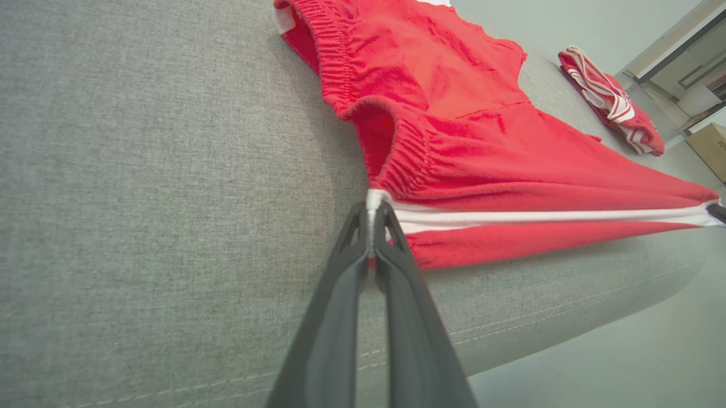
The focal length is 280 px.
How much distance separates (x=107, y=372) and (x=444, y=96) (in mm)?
220

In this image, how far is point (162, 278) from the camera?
0.103 m

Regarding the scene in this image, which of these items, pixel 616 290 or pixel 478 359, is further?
pixel 616 290

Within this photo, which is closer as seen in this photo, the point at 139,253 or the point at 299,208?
the point at 139,253

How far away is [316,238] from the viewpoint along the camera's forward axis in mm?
134

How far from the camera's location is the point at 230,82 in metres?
0.149

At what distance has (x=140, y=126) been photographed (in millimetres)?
120

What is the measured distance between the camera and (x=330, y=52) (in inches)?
6.55

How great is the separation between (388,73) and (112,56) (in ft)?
0.470

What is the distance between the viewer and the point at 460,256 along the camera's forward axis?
0.490 ft

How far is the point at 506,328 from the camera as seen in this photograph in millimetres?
161

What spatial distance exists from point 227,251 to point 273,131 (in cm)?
6.6

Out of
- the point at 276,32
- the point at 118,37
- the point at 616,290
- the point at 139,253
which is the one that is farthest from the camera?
the point at 616,290

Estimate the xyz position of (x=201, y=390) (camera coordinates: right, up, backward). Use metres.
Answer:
(-0.058, -0.070, -0.096)

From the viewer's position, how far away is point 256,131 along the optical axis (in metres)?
0.143

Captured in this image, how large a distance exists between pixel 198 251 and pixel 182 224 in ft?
0.043

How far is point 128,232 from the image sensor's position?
0.103 metres

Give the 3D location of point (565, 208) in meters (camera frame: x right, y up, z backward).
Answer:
(0.134, -0.008, -0.181)

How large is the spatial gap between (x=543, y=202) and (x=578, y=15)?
0.836 metres

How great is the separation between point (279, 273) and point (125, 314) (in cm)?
5.6

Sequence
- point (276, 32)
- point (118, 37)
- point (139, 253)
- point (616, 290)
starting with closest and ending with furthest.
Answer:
point (139, 253) < point (118, 37) < point (276, 32) < point (616, 290)

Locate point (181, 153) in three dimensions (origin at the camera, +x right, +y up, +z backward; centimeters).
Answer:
(-8.1, 1.9, -12.3)

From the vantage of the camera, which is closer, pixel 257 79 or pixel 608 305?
pixel 257 79
